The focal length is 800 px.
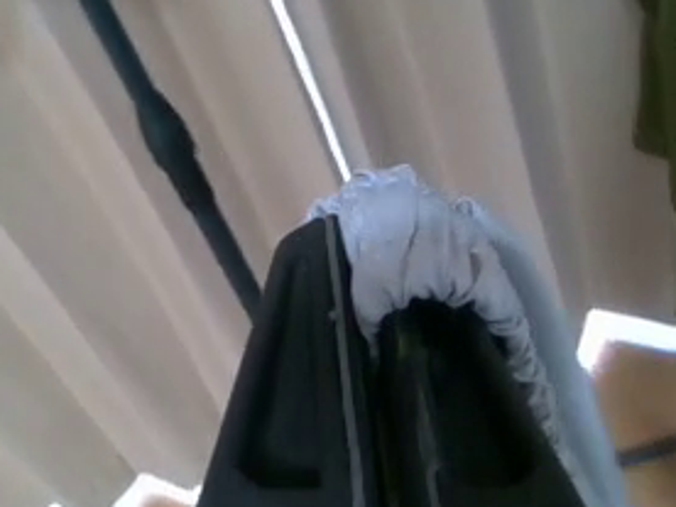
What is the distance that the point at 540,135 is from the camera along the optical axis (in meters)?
0.997

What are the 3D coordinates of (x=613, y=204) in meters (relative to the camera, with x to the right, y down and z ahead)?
(0.373, -0.067, 1.105)

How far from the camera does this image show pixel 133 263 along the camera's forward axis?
971 mm

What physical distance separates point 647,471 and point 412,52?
27.62 inches

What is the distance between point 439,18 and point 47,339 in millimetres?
629

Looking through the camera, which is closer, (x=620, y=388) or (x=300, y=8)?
(x=300, y=8)

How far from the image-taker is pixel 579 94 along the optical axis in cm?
96.6

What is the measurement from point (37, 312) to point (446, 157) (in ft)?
1.772

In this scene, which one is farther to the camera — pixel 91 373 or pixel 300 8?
pixel 91 373

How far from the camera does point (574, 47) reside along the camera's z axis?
3.030 ft

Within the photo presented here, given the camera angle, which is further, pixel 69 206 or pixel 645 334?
pixel 645 334

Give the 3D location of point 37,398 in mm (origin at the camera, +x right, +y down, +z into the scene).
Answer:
(-423, 203, 1094)

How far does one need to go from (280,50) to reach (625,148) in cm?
49.3

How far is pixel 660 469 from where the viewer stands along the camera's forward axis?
3.721 feet

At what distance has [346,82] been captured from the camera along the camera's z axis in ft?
2.747

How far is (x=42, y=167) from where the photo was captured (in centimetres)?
85.1

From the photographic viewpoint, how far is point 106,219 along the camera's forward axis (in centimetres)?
91.8

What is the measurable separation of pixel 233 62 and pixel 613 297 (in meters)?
0.728

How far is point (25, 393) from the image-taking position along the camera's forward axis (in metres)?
1.080

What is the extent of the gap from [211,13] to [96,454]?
759 millimetres

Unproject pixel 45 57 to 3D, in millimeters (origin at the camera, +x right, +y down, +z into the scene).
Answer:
(-273, -183, 733)
